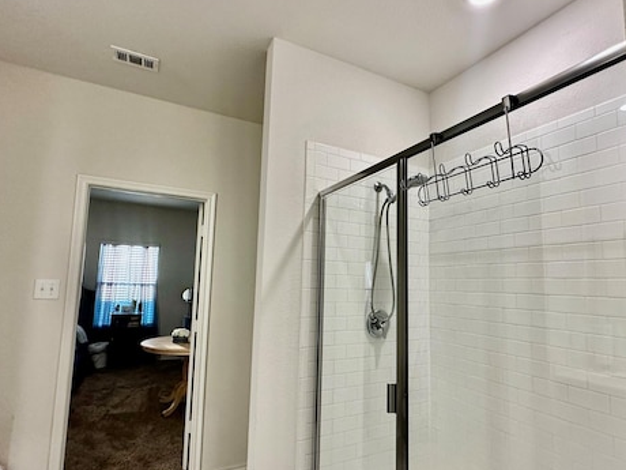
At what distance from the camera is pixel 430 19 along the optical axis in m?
1.79

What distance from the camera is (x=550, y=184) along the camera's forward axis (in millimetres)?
1588

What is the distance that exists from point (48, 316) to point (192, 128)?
1502mm

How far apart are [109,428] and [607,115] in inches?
165

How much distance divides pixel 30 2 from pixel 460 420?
2917mm

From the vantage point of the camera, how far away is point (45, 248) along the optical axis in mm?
2233

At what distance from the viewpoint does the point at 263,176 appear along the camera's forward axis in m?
1.90

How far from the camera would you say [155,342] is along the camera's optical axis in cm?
382

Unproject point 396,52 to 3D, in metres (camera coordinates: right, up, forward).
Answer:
(0.47, 1.01, 2.05)

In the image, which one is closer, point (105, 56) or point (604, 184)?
point (604, 184)

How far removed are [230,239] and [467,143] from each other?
1724 millimetres

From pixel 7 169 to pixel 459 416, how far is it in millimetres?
2870

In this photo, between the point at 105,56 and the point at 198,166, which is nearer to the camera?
the point at 105,56

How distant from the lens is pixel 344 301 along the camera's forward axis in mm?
1883

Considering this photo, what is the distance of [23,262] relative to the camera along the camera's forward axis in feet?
7.16

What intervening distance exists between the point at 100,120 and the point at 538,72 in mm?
2573

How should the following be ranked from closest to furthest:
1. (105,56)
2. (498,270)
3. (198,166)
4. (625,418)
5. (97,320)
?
1. (625,418)
2. (498,270)
3. (105,56)
4. (198,166)
5. (97,320)

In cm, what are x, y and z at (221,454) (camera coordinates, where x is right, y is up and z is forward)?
(-63, -152, 253)

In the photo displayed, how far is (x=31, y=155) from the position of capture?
7.46 ft

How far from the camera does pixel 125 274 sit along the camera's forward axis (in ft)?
20.3

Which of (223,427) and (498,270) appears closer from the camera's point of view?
(498,270)

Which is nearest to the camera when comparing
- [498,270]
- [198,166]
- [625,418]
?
[625,418]

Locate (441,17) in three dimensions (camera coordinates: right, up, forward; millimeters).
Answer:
(624, 1044, 1767)
